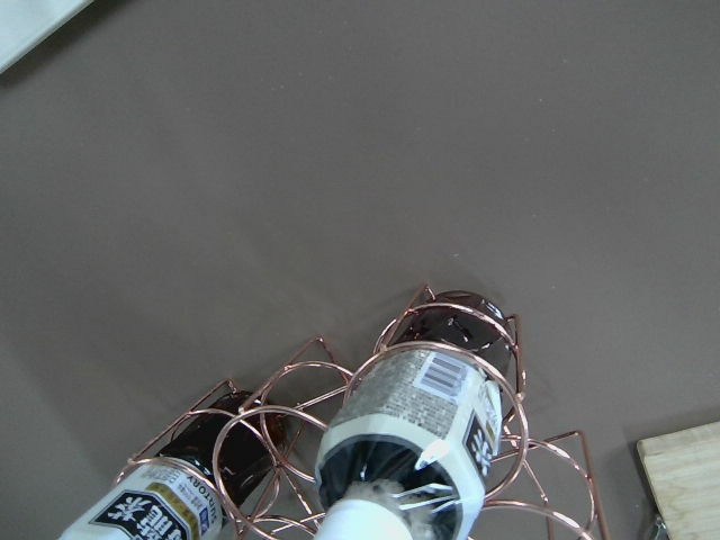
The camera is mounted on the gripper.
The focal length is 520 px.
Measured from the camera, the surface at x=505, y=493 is 15.4 inches away.
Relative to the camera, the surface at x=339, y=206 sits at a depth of 13.2 inches.
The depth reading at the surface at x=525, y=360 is 13.8 inches.
